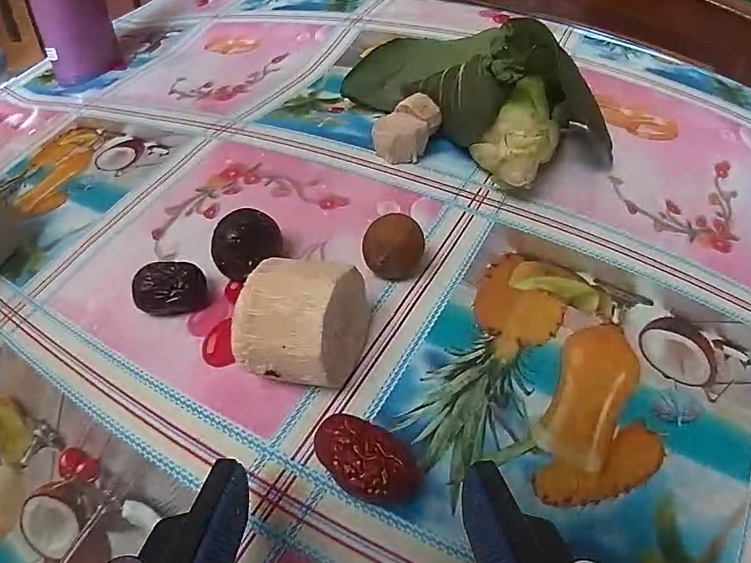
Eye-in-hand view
Based on the photo, the length of the red date at <369, 465> is estimated at 2.9 centimetres.
A gripper closing on the red date at <369, 465> needs an opening of about 1.9 centimetres.
The vector from the red date at <369, 465> to the tall purple bottle at <80, 18> has a length of 40.5 centimetres.
In the comparison between the red date at <369, 465> and the tall purple bottle at <80, 18>, the closer to the camera is the red date.
